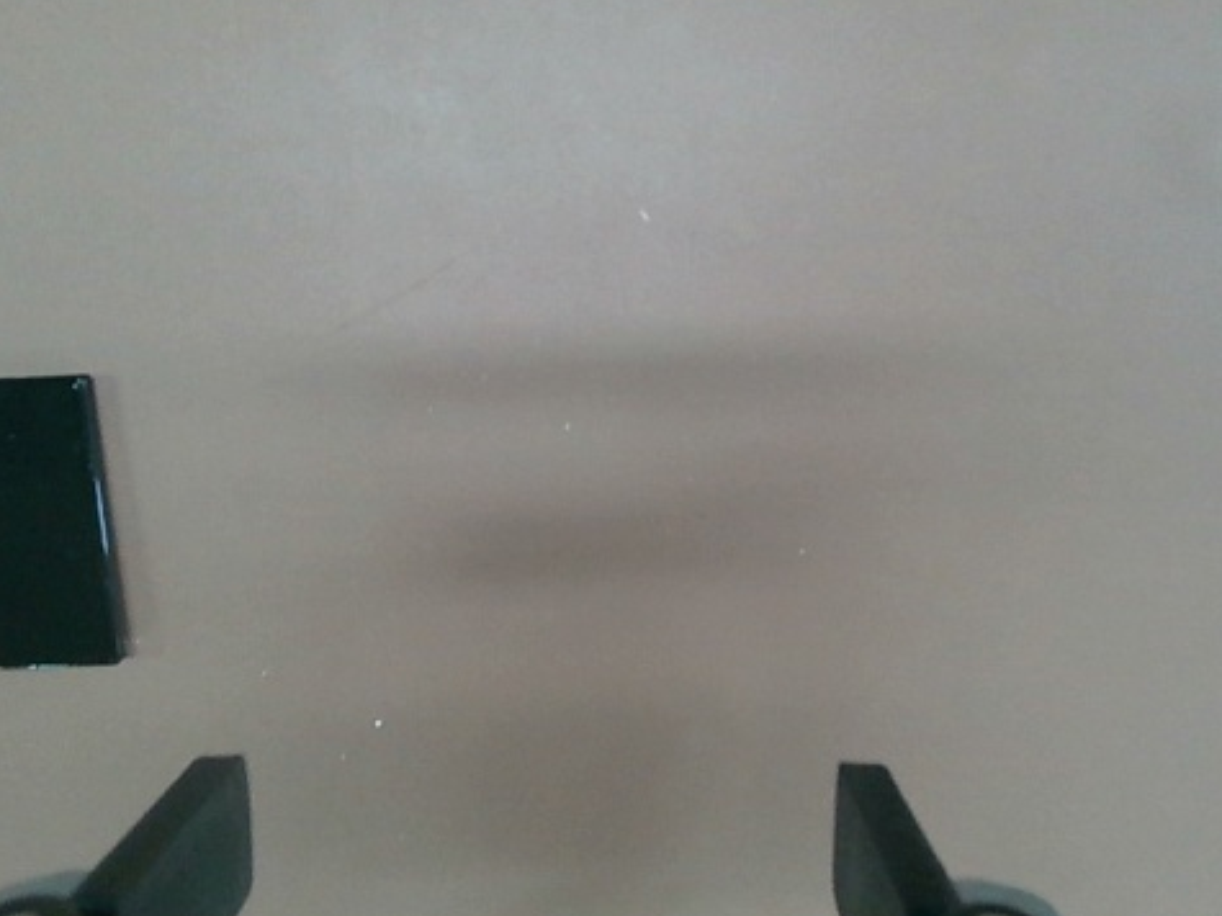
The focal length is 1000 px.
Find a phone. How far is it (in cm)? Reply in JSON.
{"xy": [27, 443], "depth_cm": 51.6}
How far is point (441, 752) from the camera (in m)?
0.565
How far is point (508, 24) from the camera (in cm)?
49.4
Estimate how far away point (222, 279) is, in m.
0.510
